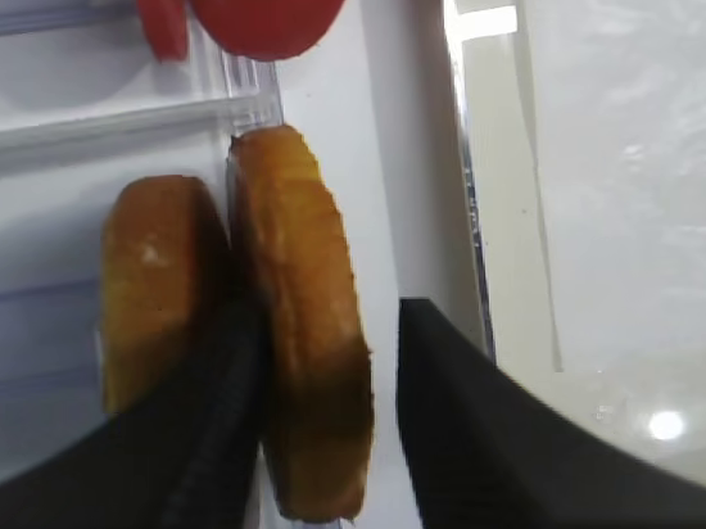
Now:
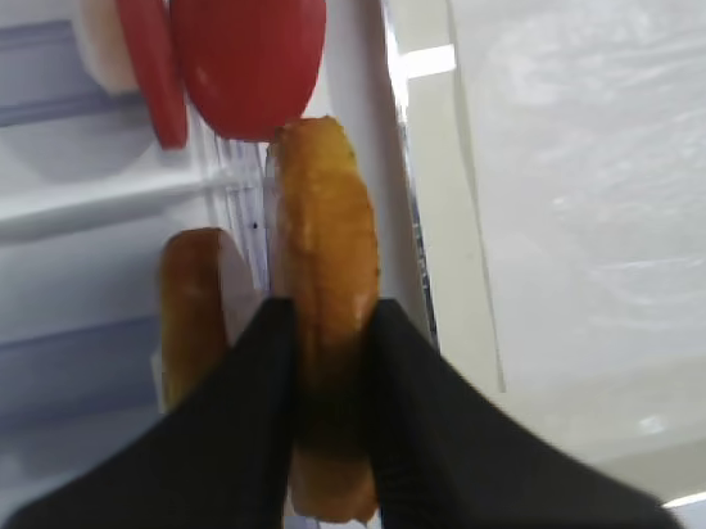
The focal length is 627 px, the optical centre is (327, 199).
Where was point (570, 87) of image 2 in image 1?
[651, 13]
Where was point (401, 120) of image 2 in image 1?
[448, 46]
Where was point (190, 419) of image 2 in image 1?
on the gripper
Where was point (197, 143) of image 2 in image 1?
[200, 65]
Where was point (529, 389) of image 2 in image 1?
[588, 371]
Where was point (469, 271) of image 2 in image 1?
[522, 231]
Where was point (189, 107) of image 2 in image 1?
[191, 21]
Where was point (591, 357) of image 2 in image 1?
[661, 335]
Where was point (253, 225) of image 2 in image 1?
hidden
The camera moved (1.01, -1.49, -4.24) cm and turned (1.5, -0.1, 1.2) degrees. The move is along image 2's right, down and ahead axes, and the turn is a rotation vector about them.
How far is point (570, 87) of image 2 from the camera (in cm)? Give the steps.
Same point in image 1: (651, 13)
Lens distortion: small
With the camera's turn undone = (651, 13) rotated by (-1.5, 0.1, -1.2) degrees = (646, 24)
Parallax in x = 646 - 570 = 76 px
Pixels from centre = 646 - 327 = 319 px
Depth = (focal length * move right - pixels from centre * move ahead) / parallax = (627 * 1.01 - 319 * (-4.24)) / 76 = (633.27 - (-1352.56)) / 76 = 1985.83 / 76 = 26.1 cm
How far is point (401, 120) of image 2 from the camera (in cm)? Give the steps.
Same point in image 1: (448, 46)
Lens distortion: small
With the camera's turn undone = (448, 46) rotated by (-1.5, 0.1, -1.2) degrees = (445, 61)
Parallax in y = 61 - 120 = -59 px
Pixels from centre = 61 - 199 = -138 px
Depth = (focal length * move down - pixels from centre * move ahead) / parallax = (627 * (-1.49) - (-138) * (-4.24)) / (-59) = (-934.23 - 585.12) / (-59) = -1519.35 / (-59) = 25.8 cm
